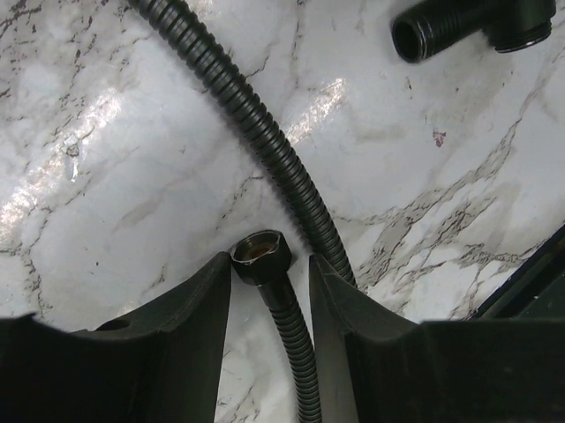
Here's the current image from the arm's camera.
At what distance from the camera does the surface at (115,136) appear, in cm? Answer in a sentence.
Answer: The camera sees the surface at (115,136) at a depth of 12.5 cm.
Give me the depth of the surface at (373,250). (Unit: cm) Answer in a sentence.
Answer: Along the camera's viewing axis, the surface at (373,250) is 17.4 cm out.
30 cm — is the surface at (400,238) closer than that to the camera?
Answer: yes
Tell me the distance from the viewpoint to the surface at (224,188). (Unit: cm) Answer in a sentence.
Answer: The camera sees the surface at (224,188) at a depth of 14.3 cm.
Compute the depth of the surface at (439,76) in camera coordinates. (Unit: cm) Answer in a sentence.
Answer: The camera sees the surface at (439,76) at a depth of 15.4 cm.
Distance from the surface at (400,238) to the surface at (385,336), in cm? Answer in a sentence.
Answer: The surface at (385,336) and the surface at (400,238) sit about 11.7 cm from each other.
